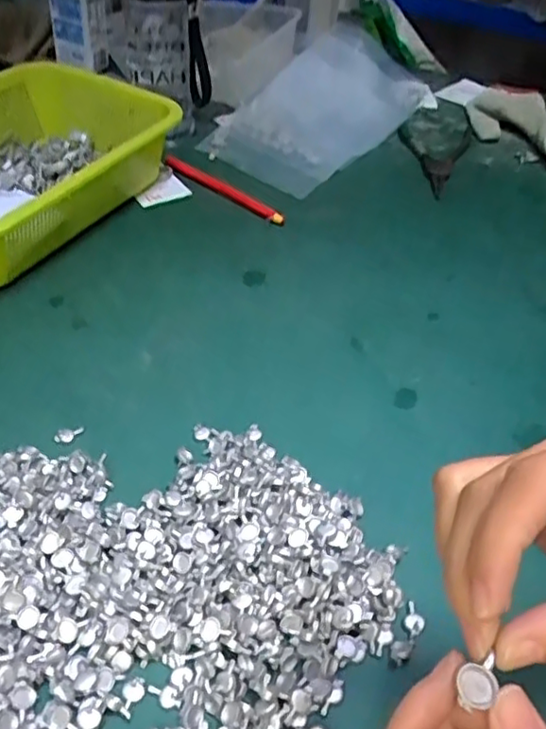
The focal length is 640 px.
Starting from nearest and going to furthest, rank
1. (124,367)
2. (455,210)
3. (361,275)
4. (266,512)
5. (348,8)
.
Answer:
(266,512) < (124,367) < (361,275) < (455,210) < (348,8)

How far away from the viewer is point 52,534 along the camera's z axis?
346 millimetres

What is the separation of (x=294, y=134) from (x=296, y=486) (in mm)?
474

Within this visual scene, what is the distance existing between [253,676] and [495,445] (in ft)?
0.784

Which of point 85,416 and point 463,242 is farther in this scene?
point 463,242

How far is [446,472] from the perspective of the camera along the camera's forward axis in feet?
0.655

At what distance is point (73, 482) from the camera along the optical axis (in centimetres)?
38.2

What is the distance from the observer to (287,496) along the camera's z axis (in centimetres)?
37.3

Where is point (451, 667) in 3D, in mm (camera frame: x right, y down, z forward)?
(48, 82, 170)

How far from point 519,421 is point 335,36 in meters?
0.613

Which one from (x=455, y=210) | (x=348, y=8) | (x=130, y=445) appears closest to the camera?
(x=130, y=445)

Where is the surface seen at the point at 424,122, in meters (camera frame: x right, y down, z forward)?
(0.190, -0.302, 0.800)

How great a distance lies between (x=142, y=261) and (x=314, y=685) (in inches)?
14.88

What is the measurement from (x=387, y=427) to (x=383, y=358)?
0.059 m

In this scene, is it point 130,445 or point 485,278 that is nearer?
point 130,445

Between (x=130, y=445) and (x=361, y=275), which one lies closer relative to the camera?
(x=130, y=445)

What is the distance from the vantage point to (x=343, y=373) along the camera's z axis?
18.74 inches

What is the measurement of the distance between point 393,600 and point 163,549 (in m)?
0.127

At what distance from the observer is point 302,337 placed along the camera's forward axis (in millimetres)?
499

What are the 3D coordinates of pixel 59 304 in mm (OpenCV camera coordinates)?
(-169, -47, 511)

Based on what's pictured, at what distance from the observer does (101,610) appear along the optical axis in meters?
0.330

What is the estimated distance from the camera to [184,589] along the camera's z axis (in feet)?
1.101

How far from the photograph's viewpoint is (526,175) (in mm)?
710
